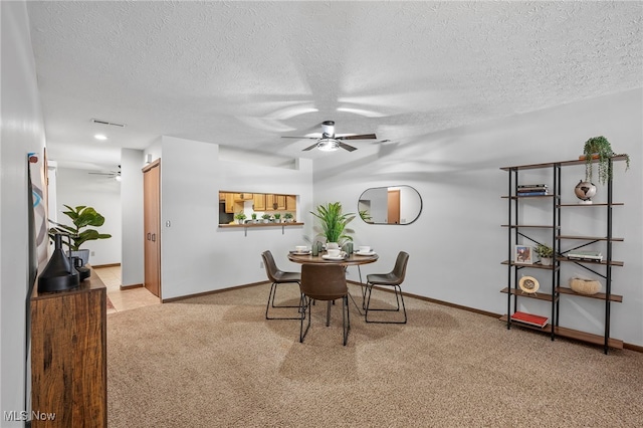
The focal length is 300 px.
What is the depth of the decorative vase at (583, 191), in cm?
291.8
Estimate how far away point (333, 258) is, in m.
3.452
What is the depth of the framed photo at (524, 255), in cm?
334.8
